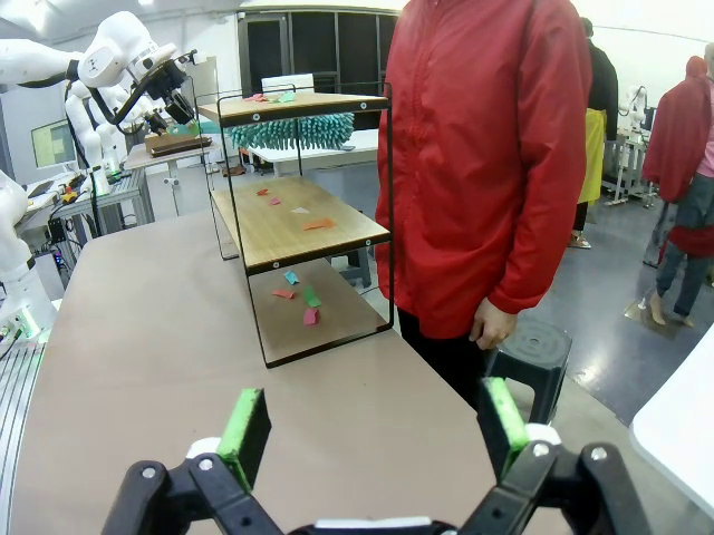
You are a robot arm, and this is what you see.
### From where the camera is, is the surface at (x=256, y=74) the more distant one compared to the surface at (x=377, y=344)? Reply YES or NO.
YES

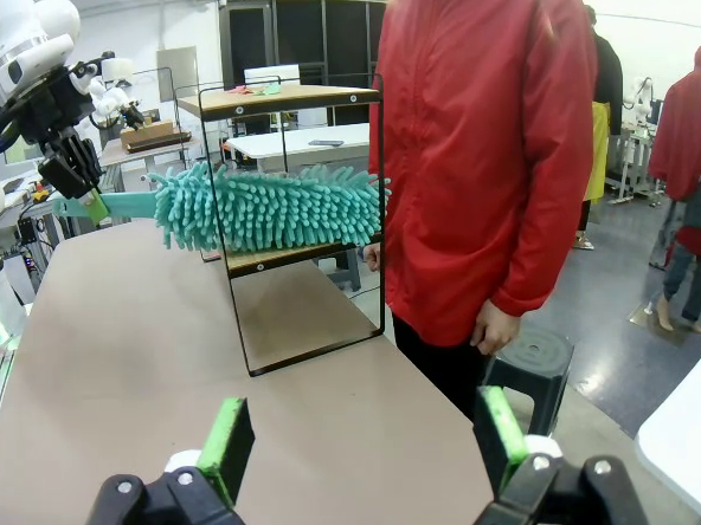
### From where the camera is, is the surface at (x=576, y=393) the more distant one compared to the surface at (x=430, y=496)? Reply YES or NO.
YES

